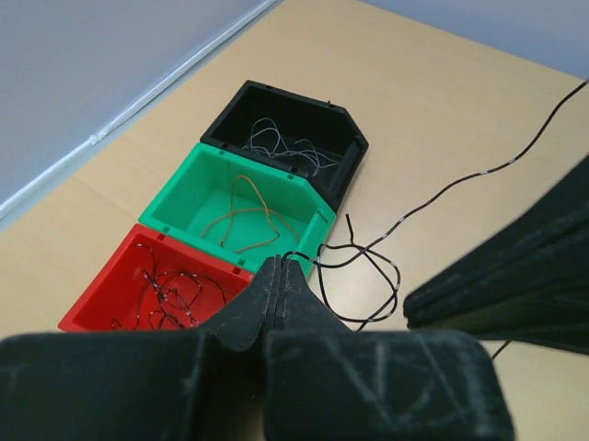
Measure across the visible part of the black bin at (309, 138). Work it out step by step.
Physical span ~ 18.0 cm
Edge pixels: (230, 102), (356, 168)
Span in pixels = sqrt((356 - 230)**2 + (168 - 102)**2) = 142 px
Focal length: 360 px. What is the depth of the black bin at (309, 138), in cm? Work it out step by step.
Distance from the camera = focal length * physical span / span in pixels = 360 * 18.0 / 142 = 45.6 cm
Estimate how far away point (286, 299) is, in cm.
9.8
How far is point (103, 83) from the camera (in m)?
0.515
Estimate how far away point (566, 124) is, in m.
0.537
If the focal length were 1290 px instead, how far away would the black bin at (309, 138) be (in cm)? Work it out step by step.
Distance from the camera = focal length * physical span / span in pixels = 1290 * 18.0 / 142 = 163.5 cm
